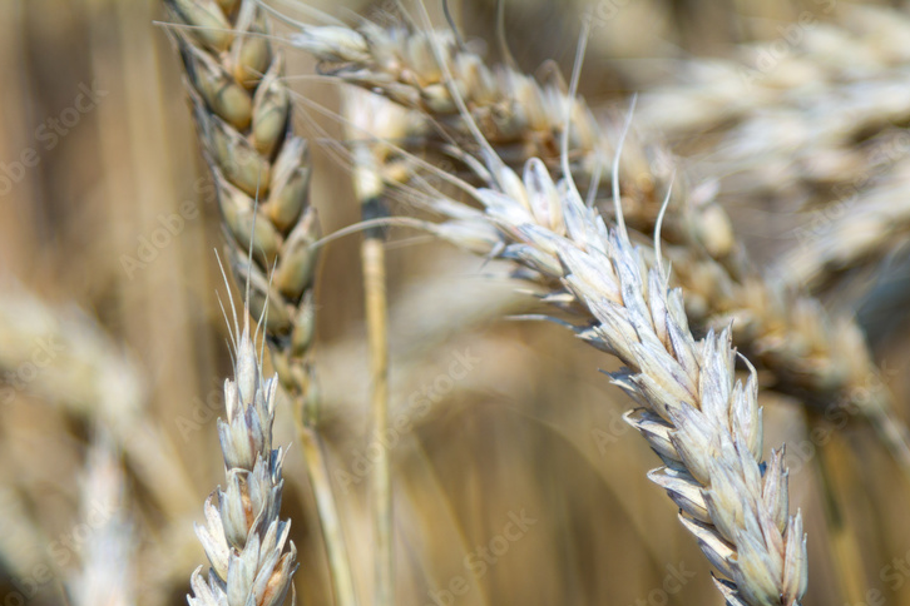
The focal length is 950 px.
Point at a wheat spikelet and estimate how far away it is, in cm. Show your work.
Position in the image: (639, 198)
Edges: (308, 28), (880, 388)
Size in the image = √((880 - 308)² + (388 - 28)²) = 676 px
Real size ≈ 9.5 cm
Depth = focal length × real size / size in the image = 950 × 9.5 / 676 = 13.4 cm
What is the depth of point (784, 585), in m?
0.088
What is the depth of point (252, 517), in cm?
9.1
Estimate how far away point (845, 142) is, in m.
0.171
